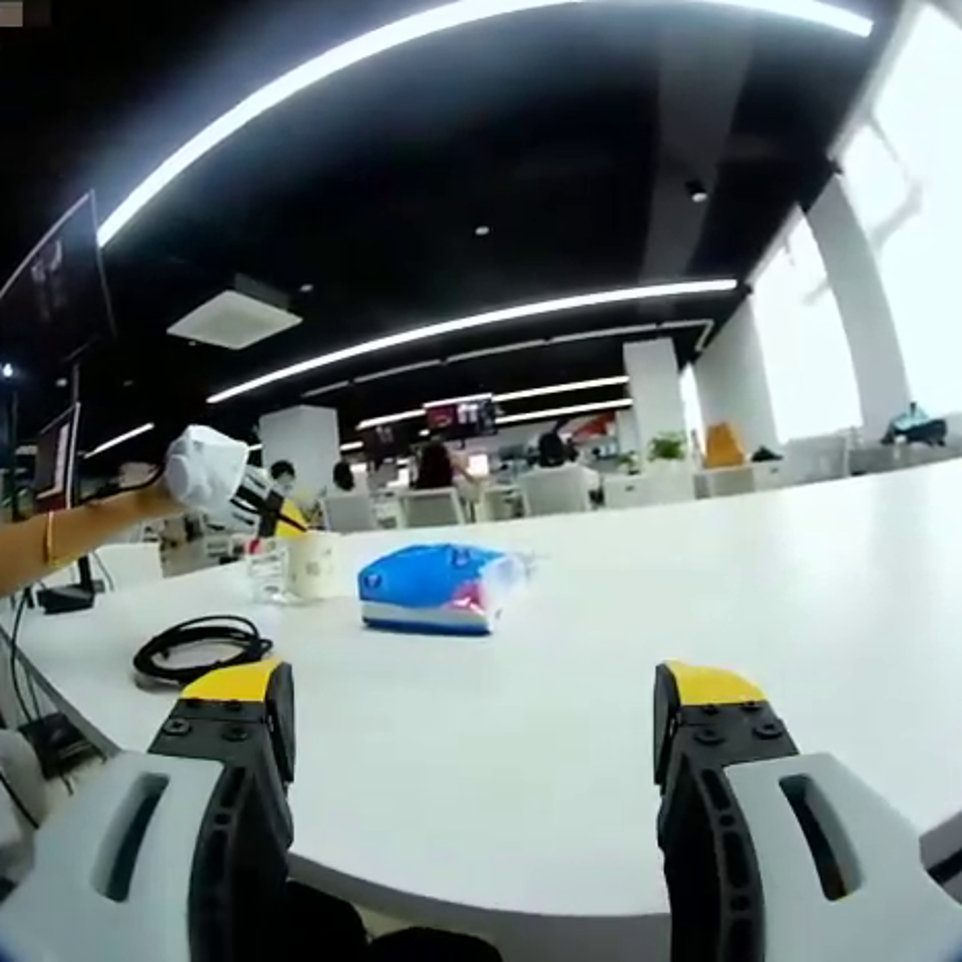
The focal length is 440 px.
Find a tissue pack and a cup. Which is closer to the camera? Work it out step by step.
Tissue pack: at (436, 586), depth ≈ 37.8 cm
Cup: at (313, 564), depth ≈ 51.5 cm
Comparison: 37.8 < 51.5
Answer: tissue pack
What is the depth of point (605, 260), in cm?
387.7
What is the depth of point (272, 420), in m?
5.594
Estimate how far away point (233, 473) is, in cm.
35.8
